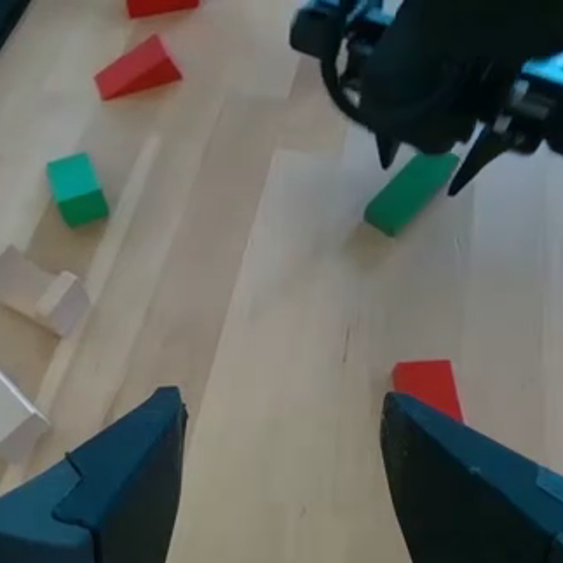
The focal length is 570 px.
<question>A speaker who always confuses left and right asks for 'the right one' of the red block located at (145, 68) and the long green block located at (424, 175) in this picture. Which do they actually want, the red block located at (145, 68) or the long green block located at (424, 175)?
1. the long green block
2. the red block</question>
<answer>2.</answer>
<question>If a wiper moved leftward across the whole photo, which would it pass later, the long green block located at (424, 175) or the small green cube located at (75, 185)?
1. the long green block
2. the small green cube</question>
<answer>2.</answer>
<question>If the camera pans steadily, which direction, left or right, makes the red block located at (145, 68) drop out of view soonest?
1. left
2. right</question>
<answer>2.</answer>
<question>If each object's y is its pixel distance from the top edge of the image, which is nearer zero, the red block located at (145, 68) or the small green cube located at (75, 185)?
1. the small green cube
2. the red block</question>
<answer>2.</answer>
<question>Turn the image upside down: which of the small green cube located at (75, 185) or the red block located at (145, 68) would now appear higher?
1. the small green cube
2. the red block</question>
<answer>1.</answer>
<question>Dragging the small green cube located at (75, 185) to the right in the image: toward the centre or away from the centre?
1. away from the centre
2. toward the centre</question>
<answer>2.</answer>
